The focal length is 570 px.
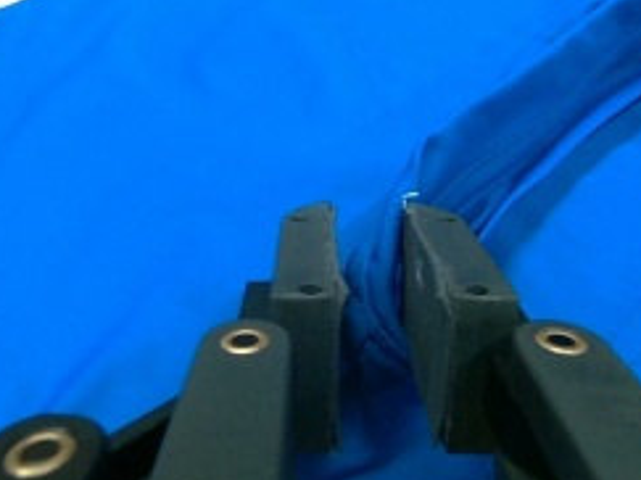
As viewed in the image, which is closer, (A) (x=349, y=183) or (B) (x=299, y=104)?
(A) (x=349, y=183)

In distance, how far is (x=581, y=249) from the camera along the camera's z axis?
0.372 ft

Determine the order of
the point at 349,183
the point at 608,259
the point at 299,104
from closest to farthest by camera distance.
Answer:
the point at 608,259 < the point at 349,183 < the point at 299,104

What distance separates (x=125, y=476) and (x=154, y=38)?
152 millimetres

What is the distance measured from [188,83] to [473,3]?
93mm

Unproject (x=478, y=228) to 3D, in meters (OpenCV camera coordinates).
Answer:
(0.033, -0.003, 0.122)

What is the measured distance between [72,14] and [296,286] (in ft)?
0.527

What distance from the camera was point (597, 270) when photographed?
109 millimetres

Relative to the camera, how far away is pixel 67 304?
0.134 metres

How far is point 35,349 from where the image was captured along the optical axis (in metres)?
0.129

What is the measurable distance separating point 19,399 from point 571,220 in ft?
0.395

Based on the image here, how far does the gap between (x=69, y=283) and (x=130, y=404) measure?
46 mm

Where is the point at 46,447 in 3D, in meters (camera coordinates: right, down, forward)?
(-0.029, 0.022, 0.061)

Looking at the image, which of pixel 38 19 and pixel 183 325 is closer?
pixel 183 325

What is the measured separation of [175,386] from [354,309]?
0.121 ft

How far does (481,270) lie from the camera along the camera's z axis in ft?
0.265

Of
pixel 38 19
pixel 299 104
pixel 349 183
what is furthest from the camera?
pixel 38 19

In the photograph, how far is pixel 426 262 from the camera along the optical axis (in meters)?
0.087

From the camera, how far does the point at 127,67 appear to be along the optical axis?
0.575ft

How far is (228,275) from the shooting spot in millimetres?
135

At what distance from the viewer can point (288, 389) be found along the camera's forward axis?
0.211 feet

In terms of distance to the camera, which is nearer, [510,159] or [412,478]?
[412,478]

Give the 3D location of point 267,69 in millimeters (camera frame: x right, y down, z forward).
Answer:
(-16, -51, 171)
